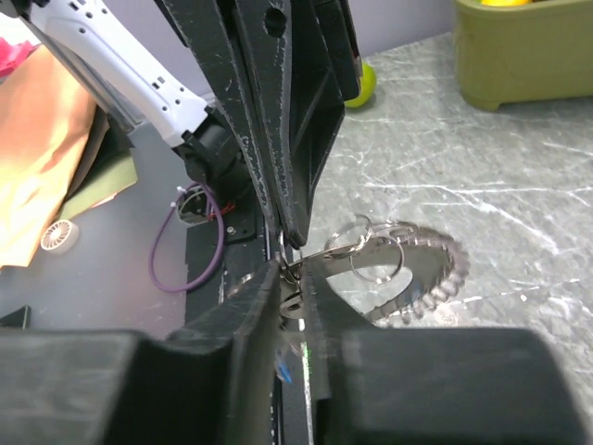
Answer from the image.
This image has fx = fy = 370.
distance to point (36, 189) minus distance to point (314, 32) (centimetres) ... 53.5
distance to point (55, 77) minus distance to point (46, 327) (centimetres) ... 23.9
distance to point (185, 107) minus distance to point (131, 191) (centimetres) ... -21.2
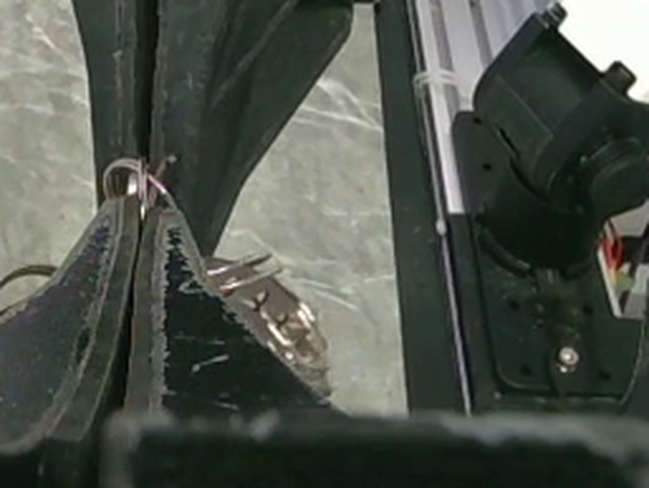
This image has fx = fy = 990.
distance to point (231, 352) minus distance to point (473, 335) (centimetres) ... -46.4
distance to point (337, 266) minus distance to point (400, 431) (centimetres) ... 53.9
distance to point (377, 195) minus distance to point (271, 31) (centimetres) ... 42.3
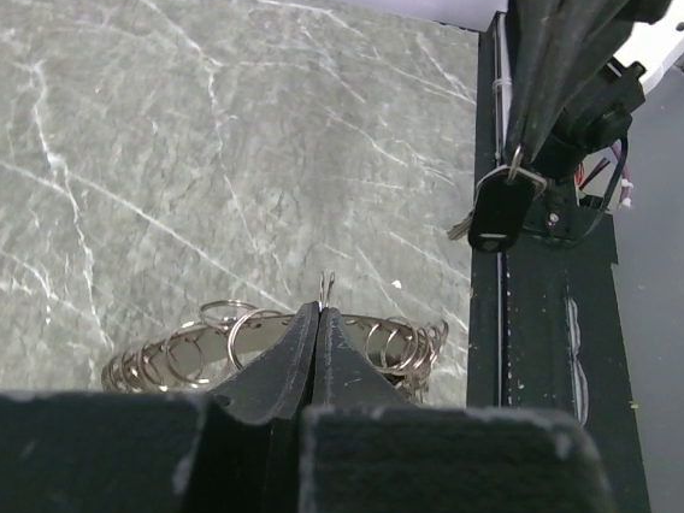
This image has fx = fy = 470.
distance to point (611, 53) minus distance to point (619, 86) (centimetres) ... -22.1
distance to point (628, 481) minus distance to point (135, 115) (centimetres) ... -12.6
